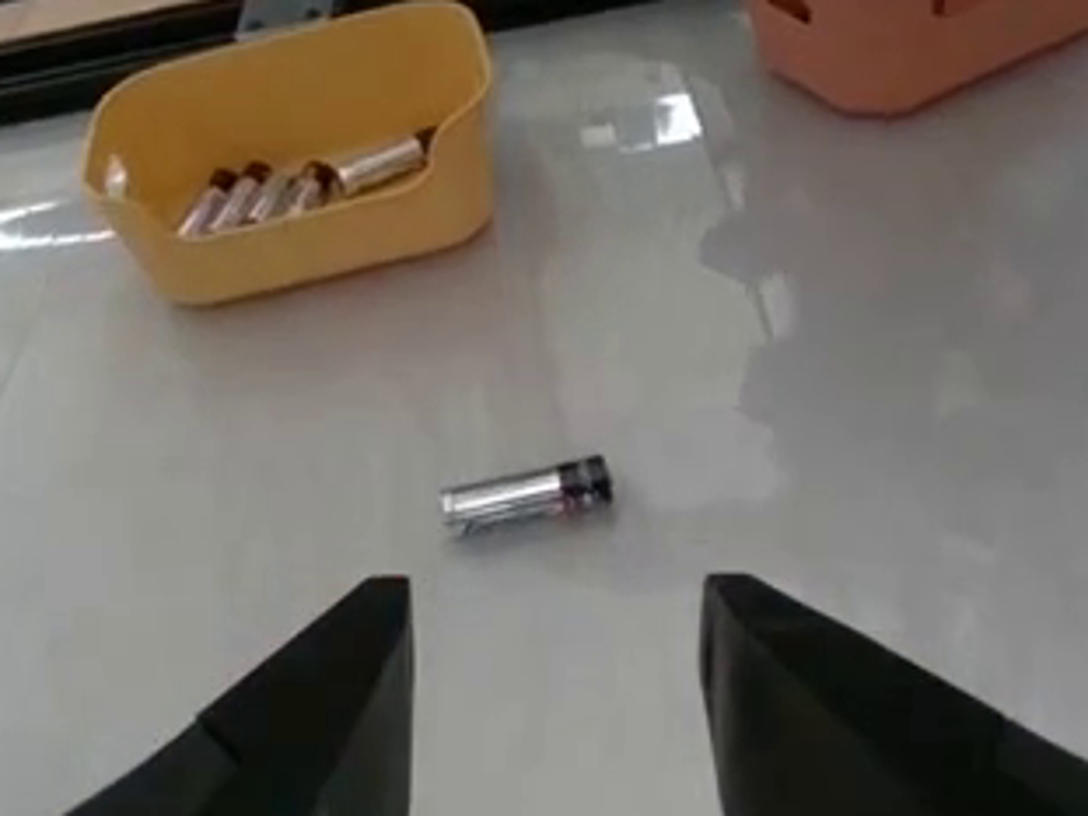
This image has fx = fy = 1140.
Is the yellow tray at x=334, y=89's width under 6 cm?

No.

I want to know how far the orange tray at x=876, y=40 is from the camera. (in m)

0.406 m.

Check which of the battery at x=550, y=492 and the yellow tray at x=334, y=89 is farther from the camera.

The yellow tray.

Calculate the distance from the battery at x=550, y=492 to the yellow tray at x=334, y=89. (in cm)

22.7 cm.

